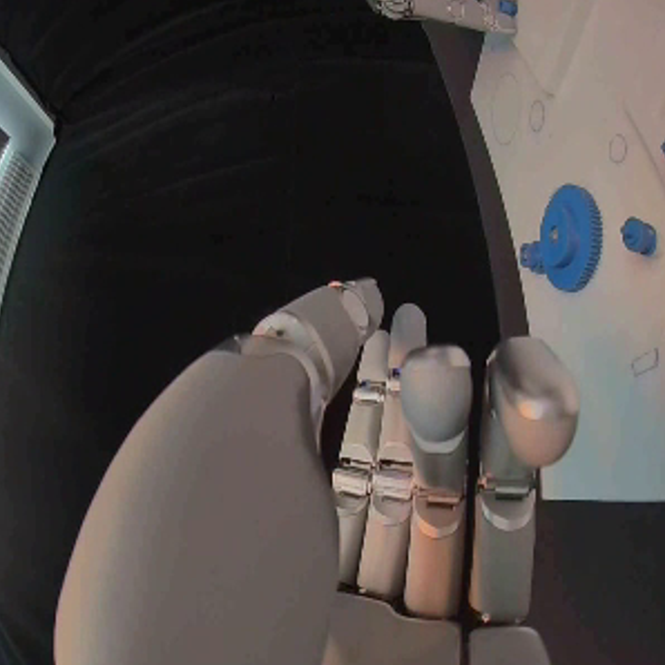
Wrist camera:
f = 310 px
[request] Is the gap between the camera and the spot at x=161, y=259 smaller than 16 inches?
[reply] No.
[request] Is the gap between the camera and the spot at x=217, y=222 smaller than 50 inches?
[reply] Yes.
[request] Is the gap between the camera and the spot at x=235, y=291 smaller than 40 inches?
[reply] Yes.
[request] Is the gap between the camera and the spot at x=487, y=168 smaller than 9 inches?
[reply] No.
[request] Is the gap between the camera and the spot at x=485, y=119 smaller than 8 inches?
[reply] No.
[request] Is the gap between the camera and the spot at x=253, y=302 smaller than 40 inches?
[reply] Yes.
